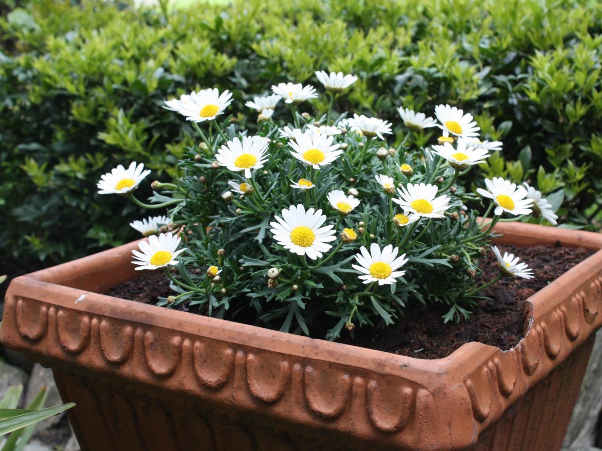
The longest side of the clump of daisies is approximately 34 centimeters.
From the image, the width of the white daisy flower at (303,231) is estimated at 4 centimeters.
